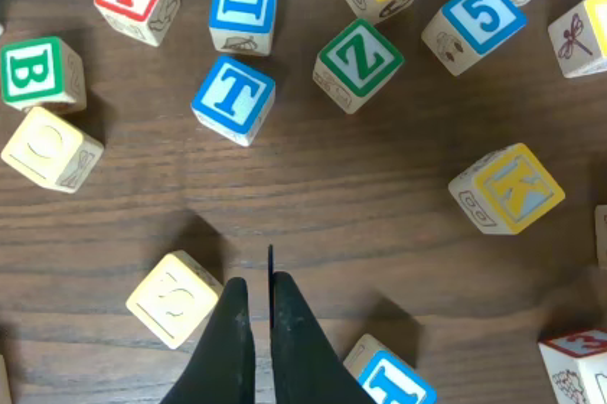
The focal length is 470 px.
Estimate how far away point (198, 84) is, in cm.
25.1
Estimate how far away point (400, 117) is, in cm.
24.3
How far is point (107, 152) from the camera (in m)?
0.246
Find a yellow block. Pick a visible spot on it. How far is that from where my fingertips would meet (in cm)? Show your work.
Where the fingertips would meet: pixel (246, 318), depth: about 9.5 cm
Yellow block: pixel (519, 189), depth: about 20.3 cm
Ahead = object depth - fingertip depth = 20.3 - 9.5 = 10.8 cm
Right of the fingertips: about 11.9 cm
Down from the fingertips: about -1.6 cm
Total distance = sqrt(ahead^2 + right^2 + down^2) = sqrt(10.8^2 + 11.9^2 + (-1.6)^2) = 16.1 cm
